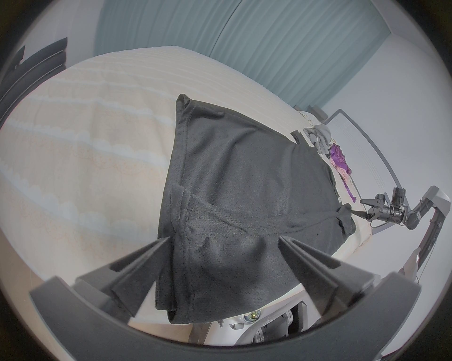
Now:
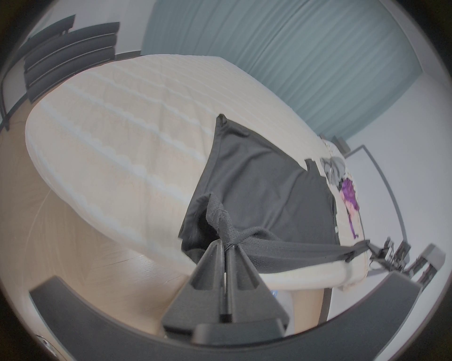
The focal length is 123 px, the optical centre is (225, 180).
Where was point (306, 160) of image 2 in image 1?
[292, 133]
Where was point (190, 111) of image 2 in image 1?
[138, 100]
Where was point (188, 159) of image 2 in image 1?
[138, 169]
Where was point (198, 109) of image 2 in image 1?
[149, 95]
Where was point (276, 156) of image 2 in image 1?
[263, 134]
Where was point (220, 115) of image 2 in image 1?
[180, 96]
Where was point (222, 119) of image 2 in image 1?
[183, 100]
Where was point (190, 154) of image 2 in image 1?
[140, 160]
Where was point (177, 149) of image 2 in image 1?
[120, 158]
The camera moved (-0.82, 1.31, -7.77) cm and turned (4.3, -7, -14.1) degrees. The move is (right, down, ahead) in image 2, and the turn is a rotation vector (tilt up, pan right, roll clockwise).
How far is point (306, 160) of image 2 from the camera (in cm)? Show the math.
Match in image 1: (292, 133)
Lens distortion: too large to triangulate
Depth by eye ≈ 47.9 cm
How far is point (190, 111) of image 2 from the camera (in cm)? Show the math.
Match in image 1: (138, 100)
Lens distortion: too large to triangulate
Depth by eye ≈ 25.5 cm
